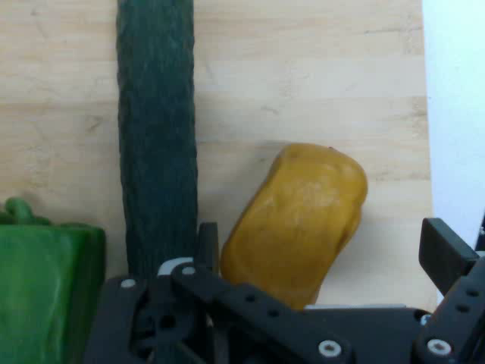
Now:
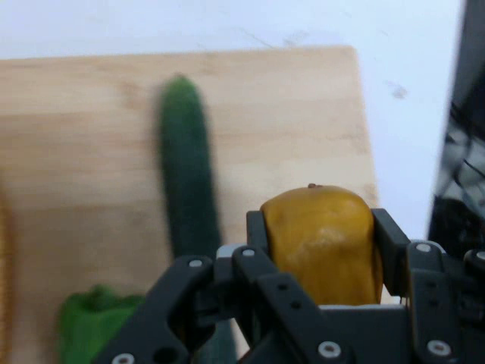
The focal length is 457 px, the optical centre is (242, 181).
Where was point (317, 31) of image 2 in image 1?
out of view
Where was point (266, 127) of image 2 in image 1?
[276, 11]
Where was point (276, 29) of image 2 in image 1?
out of view
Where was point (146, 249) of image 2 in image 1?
[99, 166]
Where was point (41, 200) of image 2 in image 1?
out of view
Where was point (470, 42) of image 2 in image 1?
out of view
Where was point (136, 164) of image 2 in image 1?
[94, 53]
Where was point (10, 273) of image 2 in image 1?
out of view
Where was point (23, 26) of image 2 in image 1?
out of view
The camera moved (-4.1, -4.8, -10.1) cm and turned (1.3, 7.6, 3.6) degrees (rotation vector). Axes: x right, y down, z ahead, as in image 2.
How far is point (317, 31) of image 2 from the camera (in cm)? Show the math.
Match in image 1: out of view, so can't triangulate
Depth: about 40.0 cm
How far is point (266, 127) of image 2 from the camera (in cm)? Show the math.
Match in image 1: (276, 11)
Lens distortion: small
With the camera's turn undone = (276, 11) rotated by (-1.3, -7.6, -3.6) degrees = (205, 23)
Disparity in y = 23 - 127 = -104 px
Pixels from centre = 23 - 181 = -158 px
Depth = (focal length * move down - pixels from centre * move ahead) / disparity = (457 * (-4.8) - (-158) * (-10.1)) / (-104) = (-2193.6 - 1595.8) / (-104) = -3789.4 / (-104) = 36.4 cm
